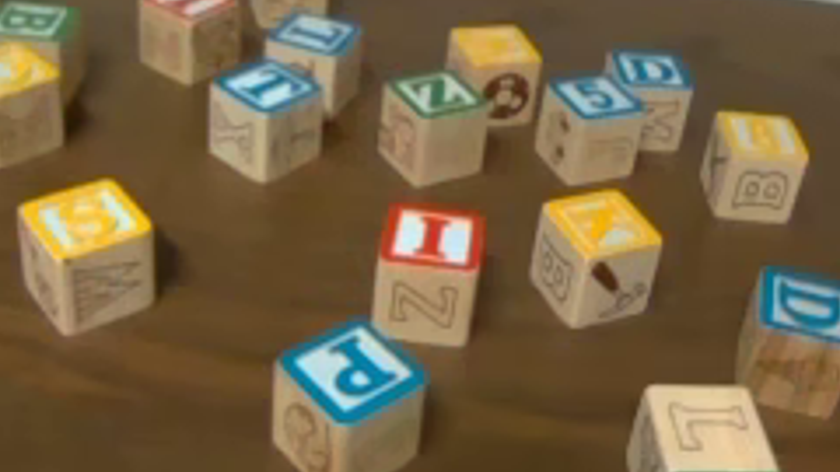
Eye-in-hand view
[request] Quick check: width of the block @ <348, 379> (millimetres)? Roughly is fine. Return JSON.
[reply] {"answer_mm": 43}
